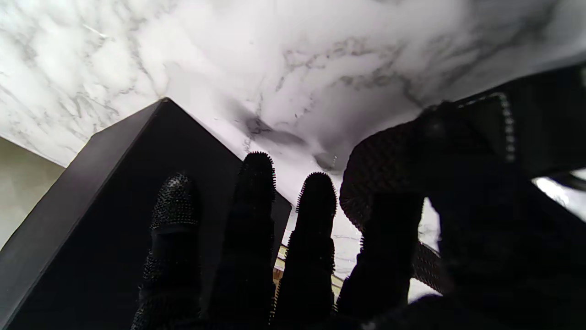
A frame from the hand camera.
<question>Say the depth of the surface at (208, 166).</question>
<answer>From where the picture was taken, the surface at (208, 166) is about 17.2 cm away.</answer>
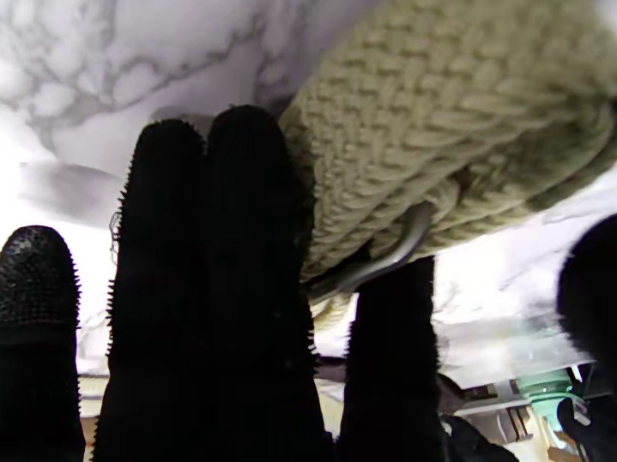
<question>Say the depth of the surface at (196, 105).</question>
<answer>From where the picture was taken, the surface at (196, 105) is about 10.5 cm away.</answer>
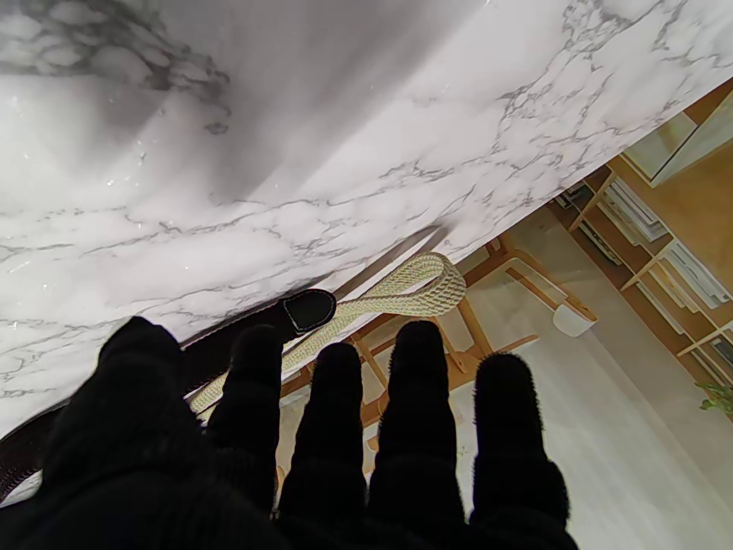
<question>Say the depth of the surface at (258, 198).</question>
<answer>From where the picture was taken, the surface at (258, 198) is about 18.0 cm away.</answer>
